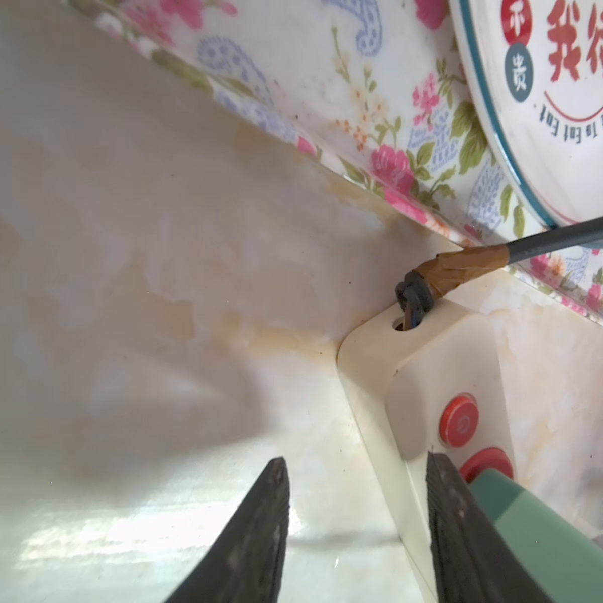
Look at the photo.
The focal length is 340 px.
Input: What's the straight-line gap from fingertip to the green adapter at (x=545, y=538)?
Output: roughly 0.054m
